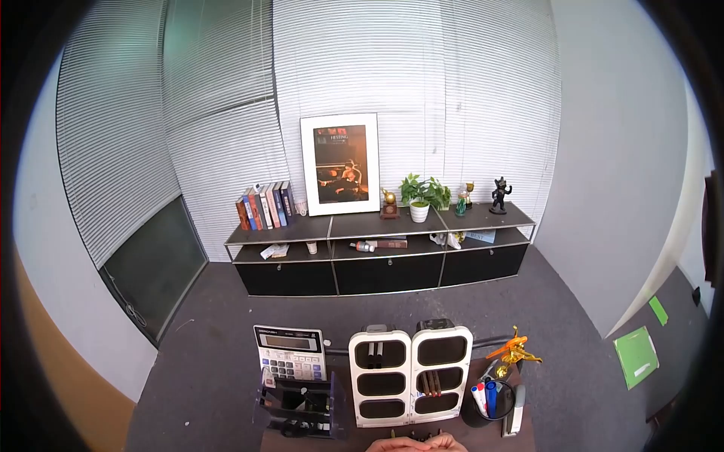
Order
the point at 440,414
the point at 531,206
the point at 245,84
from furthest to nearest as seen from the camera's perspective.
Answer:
the point at 531,206 → the point at 245,84 → the point at 440,414

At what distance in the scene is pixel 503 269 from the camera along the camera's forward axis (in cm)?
150.9

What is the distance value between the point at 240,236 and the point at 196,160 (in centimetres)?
78.2

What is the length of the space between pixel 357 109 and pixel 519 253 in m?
1.54

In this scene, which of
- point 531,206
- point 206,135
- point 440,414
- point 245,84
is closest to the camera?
point 440,414

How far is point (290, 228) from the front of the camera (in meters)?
1.50

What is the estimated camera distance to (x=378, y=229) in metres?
1.51

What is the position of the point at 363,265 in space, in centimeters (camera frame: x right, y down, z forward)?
(-2.8, 29.0, 180.7)

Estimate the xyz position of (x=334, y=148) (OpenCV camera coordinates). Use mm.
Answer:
(-213, -526, 1446)

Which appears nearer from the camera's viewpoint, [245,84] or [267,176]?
[245,84]

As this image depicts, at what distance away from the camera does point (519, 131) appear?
1.38 metres

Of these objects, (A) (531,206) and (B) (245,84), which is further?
(A) (531,206)

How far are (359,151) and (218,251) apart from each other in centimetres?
164.8

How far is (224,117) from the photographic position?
129.7cm

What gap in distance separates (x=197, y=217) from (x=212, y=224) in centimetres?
16.5

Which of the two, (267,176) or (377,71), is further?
(267,176)

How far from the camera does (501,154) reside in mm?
1458

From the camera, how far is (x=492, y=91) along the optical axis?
1.24 m

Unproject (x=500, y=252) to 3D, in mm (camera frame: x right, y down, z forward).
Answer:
(931, 165, 1438)

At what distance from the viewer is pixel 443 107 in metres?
1.34

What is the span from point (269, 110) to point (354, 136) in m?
0.63

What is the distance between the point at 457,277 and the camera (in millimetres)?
1522

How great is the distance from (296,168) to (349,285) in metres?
1.08
